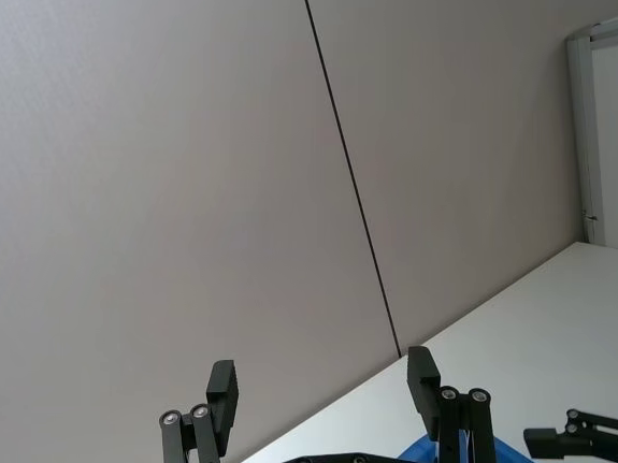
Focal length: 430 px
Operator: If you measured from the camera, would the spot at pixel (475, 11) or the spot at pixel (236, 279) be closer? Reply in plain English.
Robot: Between the spot at pixel (475, 11) and the spot at pixel (236, 279), the one more in the foreground is the spot at pixel (236, 279).
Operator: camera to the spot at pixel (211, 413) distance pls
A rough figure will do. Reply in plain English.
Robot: In this image, the depth of the spot at pixel (211, 413) is roughly 6 in.
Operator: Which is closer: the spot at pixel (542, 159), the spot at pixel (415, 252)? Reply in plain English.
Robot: Between the spot at pixel (542, 159) and the spot at pixel (415, 252), the lens is nearest to the spot at pixel (415, 252).
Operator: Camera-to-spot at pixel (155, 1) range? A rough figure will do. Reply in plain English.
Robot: The image puts the spot at pixel (155, 1) at a depth of 16 in.
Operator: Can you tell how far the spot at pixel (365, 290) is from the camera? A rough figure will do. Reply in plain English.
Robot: In this image, the depth of the spot at pixel (365, 290) is roughly 23 in.
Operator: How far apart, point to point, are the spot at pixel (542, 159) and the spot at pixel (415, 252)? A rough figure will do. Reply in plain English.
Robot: In the real scene, the spot at pixel (542, 159) and the spot at pixel (415, 252) are separated by 12 in, point to point.
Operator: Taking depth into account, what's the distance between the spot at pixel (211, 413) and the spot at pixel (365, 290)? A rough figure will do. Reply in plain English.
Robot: The direct distance between the spot at pixel (211, 413) and the spot at pixel (365, 290) works out to 17 in.
